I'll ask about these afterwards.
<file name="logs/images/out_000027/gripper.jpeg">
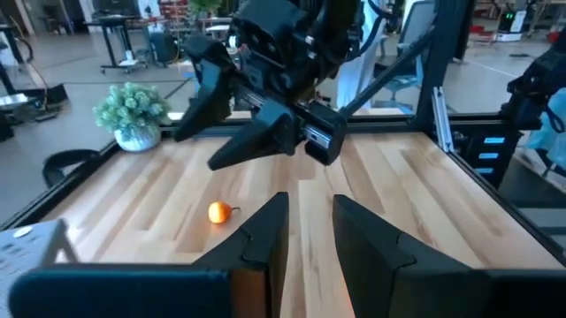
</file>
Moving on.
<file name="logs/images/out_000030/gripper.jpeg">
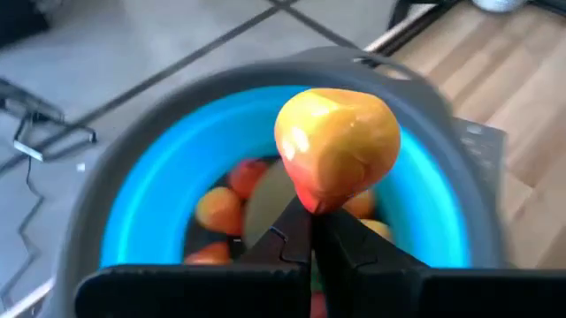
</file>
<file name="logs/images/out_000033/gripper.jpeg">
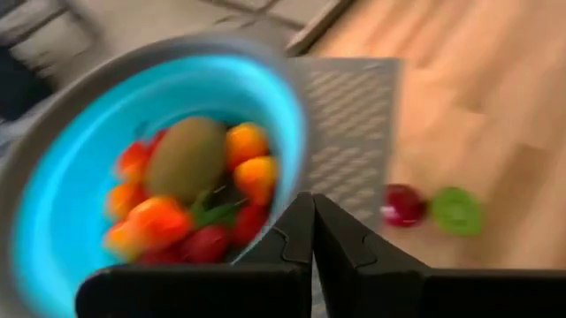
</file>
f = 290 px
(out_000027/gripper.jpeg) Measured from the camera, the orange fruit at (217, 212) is 16.7 inches away.
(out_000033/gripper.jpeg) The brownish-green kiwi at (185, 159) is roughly 2.0 inches across.
